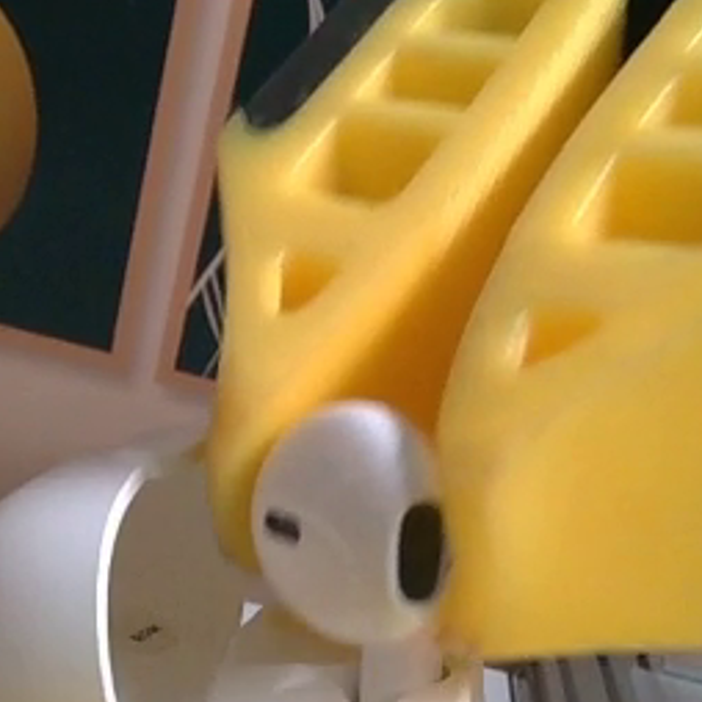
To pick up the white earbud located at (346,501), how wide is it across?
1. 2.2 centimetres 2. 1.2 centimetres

2. 1.2 centimetres

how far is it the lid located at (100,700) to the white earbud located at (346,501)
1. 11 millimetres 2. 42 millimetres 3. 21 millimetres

3. 21 millimetres

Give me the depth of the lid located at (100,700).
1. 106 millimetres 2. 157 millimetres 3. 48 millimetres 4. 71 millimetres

4. 71 millimetres

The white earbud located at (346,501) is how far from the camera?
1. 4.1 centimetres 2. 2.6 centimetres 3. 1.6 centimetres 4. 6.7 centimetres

4. 6.7 centimetres

